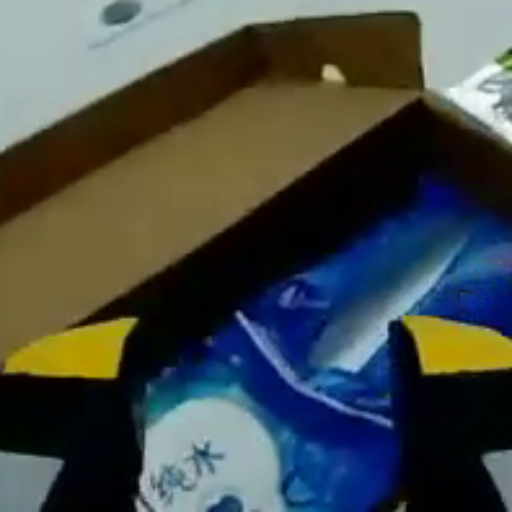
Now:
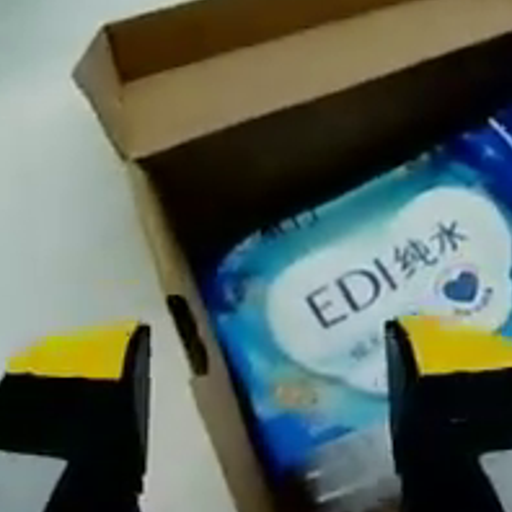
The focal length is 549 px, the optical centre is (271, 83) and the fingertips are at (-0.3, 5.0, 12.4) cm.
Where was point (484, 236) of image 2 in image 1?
[245, 452]
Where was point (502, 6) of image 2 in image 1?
[259, 154]
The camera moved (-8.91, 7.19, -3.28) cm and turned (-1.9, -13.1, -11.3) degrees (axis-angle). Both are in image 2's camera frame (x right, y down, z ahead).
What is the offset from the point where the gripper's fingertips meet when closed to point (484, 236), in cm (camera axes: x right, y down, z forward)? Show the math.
In image 1: (245, 452)
Lens distortion: too large to triangulate
Depth by eye ≈ 21.8 cm
Right of the camera ≈ 9.2 cm
Down from the camera ≈ 6.6 cm
Offset = (right, down, depth) − fingertips = (9.2, 6.6, 21.8) − (-0.3, 5.0, 12.4) = (9.5, 1.6, 9.4) cm
Between the fingers? no
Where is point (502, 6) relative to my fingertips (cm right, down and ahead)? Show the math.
In image 1: (259, 154)
Lens distortion: too large to triangulate
Depth by eye ≈ 29.6 cm
Right of the camera ≈ 13.4 cm
Down from the camera ≈ -4.5 cm
Offset = (right, down, depth) − fingertips = (13.4, -4.5, 29.6) − (-0.3, 5.0, 12.4) = (13.7, -9.5, 17.2) cm
Between the fingers? no
